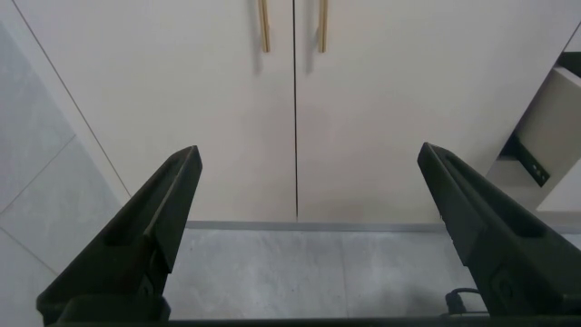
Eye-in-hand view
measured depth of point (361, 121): 51.5 centimeters.
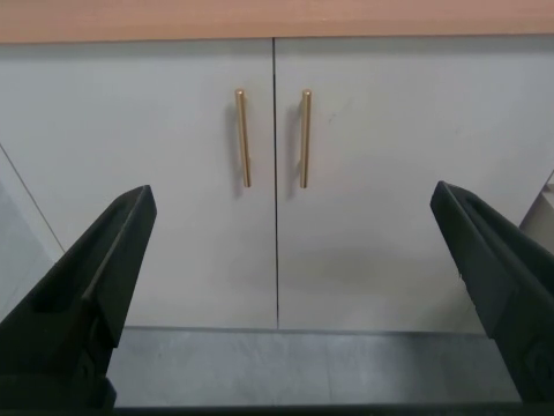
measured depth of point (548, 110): 46.9 centimeters.
